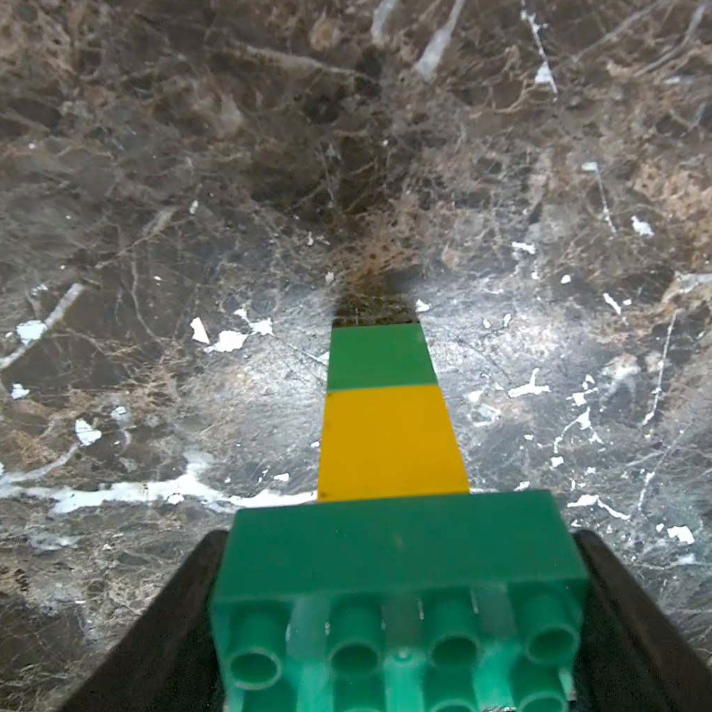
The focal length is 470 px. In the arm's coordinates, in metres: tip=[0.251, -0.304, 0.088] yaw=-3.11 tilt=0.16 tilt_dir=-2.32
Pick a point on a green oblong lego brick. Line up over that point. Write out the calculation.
Green oblong lego brick: at (398, 555)
Going straight down, the gripper lands at: (396, 558)
Error right in the image ≈ -0.001 m
Error up in the image ≈ 0.011 m
Image right, in the arm's axes = (cos(yaw), sin(yaw)) = (cos(-3.11), sin(-3.11)) = (-1.000, -0.032)
Image up, in the arm's axes = (-sin(yaw), cos(yaw)) = (0.032, -1.000)
Move = error right · image right + error up · image up = -0.001 · (-1.000, -0.032) + 0.011 · (0.032, -1.000) = (0.001, -0.011) m
New position = tip + move = (0.251, -0.304) + (0.001, -0.011) = (0.252, -0.315) m
Distance to move = √(0.001² + (-0.011)²) = 0.011 m
Lined up to begin with (within 0.02 m)? 0.011 < 0.02, so yes
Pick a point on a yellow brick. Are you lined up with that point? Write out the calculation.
Yellow brick: at (386, 441)
Going straight down, the gripper lands at: (396, 558)
Error right in the image ≈ 0.000 m
Error up in the image ≈ 0.010 m
Image right, in the arm's axes = (cos(yaw), sin(yaw)) = (cos(-3.11), sin(-3.11)) = (-1.000, -0.032)
Image up, in the arm's axes = (-sin(yaw), cos(yaw)) = (0.032, -1.000)
Move = error right · image right + error up · image up = 0.000 · (-1.000, -0.032) + 0.010 · (0.032, -1.000) = (0.000, -0.010) m
New position = tip + move = (0.251, -0.304) + (0.000, -0.010) = (0.251, -0.314) m
Distance to move = √(0.000² + (-0.010)²) = 0.010 m
Lined up (within 0.02 m)? 0.010 < 0.02, so yes
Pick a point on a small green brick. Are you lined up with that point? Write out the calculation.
Small green brick: at (381, 355)
Going straight down, the gripper lands at: (396, 558)
Error right in the image ≈ 0.002 m
Error up in the image ≈ 0.012 m
Image right, in the arm's axes = (cos(yaw), sin(yaw)) = (cos(-3.11), sin(-3.11)) = (-1.000, -0.032)
Image up, in the arm's axes = (-sin(yaw), cos(yaw)) = (0.032, -1.000)
Move = error right · image right + error up · image up = 0.002 · (-1.000, -0.032) + 0.012 · (0.032, -1.000) = (-0.002, -0.012) m
New position = tip + move = (0.251, -0.304) + (-0.002, -0.012) = (0.249, -0.316) m
Distance to move = √((-0.002)² + (-0.012)²) = 0.012 m
Lined up (within 0.02 m)? 0.012 < 0.02, so yes
